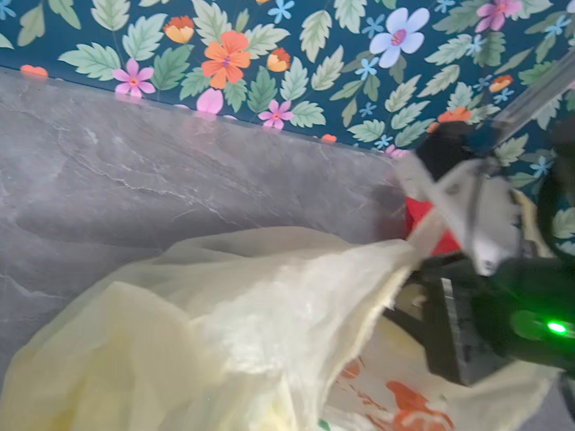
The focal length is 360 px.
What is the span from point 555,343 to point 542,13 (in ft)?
2.055

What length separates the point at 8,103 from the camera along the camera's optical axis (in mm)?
365

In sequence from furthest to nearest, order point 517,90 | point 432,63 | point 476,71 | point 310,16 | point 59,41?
point 517,90 > point 476,71 > point 432,63 > point 310,16 > point 59,41

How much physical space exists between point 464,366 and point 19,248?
0.351 metres

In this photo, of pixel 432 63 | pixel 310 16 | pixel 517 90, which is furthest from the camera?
pixel 517 90

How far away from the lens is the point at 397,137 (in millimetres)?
778

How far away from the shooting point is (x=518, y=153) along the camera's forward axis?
816 millimetres

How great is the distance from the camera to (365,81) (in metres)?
0.641

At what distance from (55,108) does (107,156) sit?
0.297ft

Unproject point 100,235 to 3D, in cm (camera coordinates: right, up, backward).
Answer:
(-19.3, -2.0, -33.8)

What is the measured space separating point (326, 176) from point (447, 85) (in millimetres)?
287

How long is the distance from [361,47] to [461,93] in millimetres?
256

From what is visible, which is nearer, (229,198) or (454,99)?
(229,198)

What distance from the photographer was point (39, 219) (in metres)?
0.312

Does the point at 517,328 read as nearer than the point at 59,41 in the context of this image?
Yes

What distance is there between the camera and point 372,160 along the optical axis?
2.368 feet

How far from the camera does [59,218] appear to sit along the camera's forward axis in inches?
12.78

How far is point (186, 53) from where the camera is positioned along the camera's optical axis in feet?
1.612

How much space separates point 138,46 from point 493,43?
57.3 cm

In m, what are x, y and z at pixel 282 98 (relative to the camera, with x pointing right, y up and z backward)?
(-0.015, 0.181, -0.608)

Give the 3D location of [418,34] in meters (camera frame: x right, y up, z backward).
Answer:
(0.193, 0.260, -0.609)

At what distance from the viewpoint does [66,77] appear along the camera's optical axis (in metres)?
0.451
